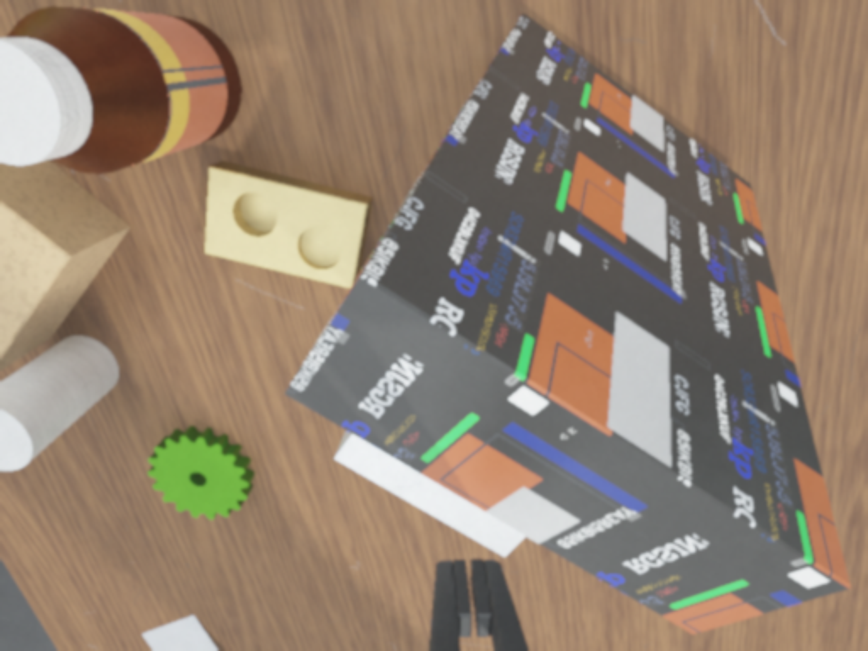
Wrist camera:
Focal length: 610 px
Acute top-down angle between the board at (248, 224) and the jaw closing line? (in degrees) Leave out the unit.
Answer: 12
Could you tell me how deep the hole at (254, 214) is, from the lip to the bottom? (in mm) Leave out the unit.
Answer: 9
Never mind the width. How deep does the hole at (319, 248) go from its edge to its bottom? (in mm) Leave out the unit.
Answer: 5
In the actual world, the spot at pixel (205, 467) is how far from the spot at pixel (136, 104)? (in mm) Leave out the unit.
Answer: 194
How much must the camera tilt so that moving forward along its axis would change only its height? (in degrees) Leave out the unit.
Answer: 25
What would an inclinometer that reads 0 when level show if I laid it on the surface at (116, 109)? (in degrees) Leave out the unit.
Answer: 62
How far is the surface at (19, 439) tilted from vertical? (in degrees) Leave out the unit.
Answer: 89
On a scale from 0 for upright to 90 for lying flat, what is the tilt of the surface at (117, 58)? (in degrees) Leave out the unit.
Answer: 28
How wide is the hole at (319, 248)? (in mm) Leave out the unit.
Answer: 19
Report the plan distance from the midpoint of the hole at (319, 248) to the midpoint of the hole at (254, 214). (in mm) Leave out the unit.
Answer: 29
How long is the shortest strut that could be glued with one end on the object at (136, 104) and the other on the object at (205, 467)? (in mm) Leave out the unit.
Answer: 142
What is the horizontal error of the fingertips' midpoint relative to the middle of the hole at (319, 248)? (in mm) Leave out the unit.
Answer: 70
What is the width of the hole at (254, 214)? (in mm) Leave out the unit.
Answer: 19
